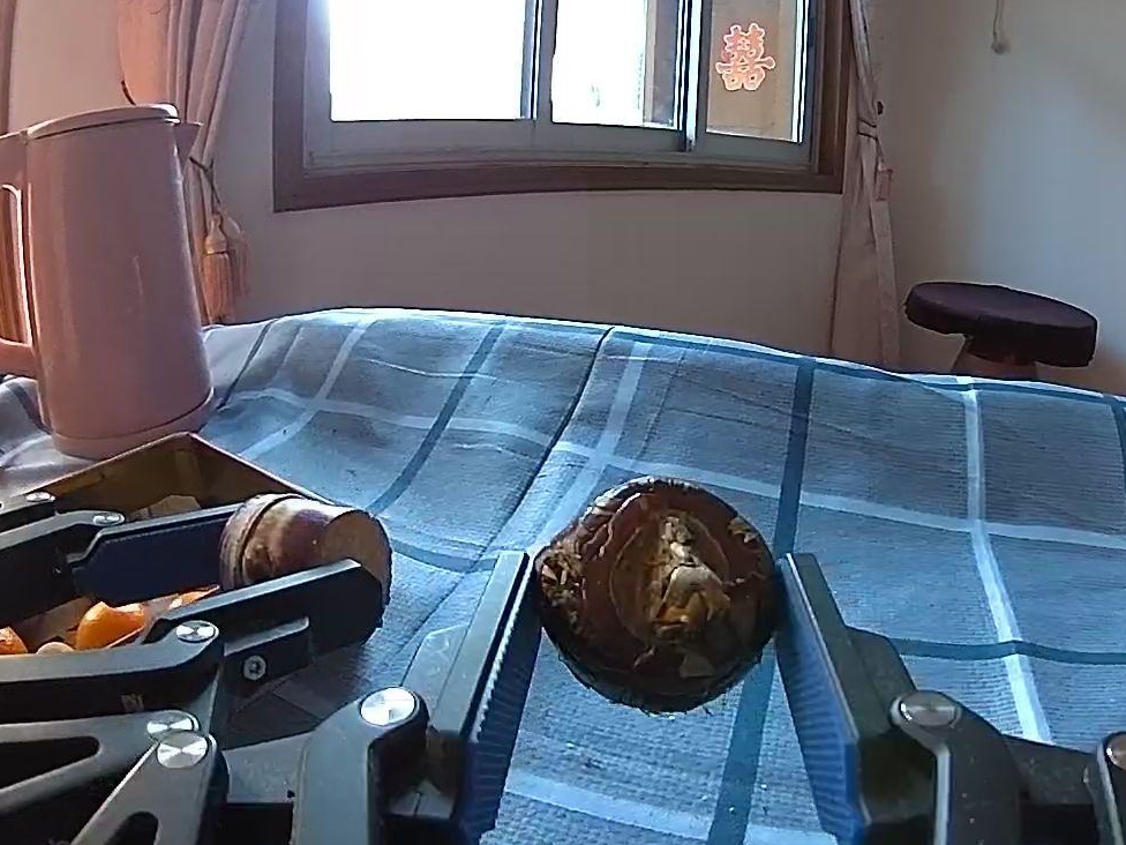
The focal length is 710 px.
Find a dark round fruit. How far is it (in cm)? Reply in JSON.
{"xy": [658, 610], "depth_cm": 10.2}
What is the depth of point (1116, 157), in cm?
187.5
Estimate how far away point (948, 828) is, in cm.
5.5
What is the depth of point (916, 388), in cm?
40.8
